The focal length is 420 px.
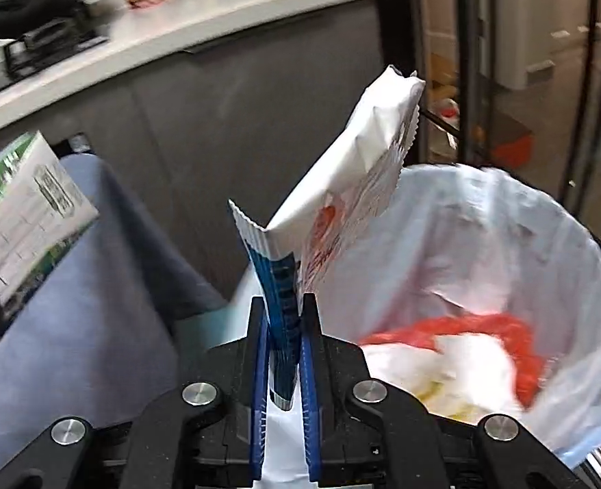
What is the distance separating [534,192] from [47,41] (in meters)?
1.00

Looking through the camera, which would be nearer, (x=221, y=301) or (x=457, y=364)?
(x=457, y=364)

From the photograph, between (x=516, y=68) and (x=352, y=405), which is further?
(x=516, y=68)

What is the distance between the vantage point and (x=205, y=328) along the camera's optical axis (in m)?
0.60

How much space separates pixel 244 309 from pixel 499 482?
225 millimetres

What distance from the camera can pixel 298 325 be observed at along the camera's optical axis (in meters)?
0.10

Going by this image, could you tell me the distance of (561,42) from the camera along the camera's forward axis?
47.1cm

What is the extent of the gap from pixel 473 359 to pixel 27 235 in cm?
27.7

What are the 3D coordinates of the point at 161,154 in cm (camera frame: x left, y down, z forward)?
(27.1, -17.3, 78.3)

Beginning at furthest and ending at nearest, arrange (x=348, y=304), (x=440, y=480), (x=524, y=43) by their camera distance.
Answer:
(x=524, y=43), (x=348, y=304), (x=440, y=480)

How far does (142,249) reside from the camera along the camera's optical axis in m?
0.57

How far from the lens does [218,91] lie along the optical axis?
0.75 meters

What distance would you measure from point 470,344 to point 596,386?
0.11 meters

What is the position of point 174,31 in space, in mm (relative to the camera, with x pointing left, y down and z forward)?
(213, -360, 637)

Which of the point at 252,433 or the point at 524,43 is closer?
the point at 252,433

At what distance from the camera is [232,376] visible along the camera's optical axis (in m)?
0.09

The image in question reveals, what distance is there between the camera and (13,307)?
12.6cm

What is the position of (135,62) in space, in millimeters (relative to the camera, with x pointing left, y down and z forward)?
(283, -309, 642)

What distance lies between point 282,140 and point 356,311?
21.94 inches

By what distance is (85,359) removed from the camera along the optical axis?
10.31 inches

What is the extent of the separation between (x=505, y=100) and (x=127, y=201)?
637 mm

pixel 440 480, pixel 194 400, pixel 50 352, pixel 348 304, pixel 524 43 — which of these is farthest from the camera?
pixel 524 43

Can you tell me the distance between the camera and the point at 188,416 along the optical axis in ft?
0.24
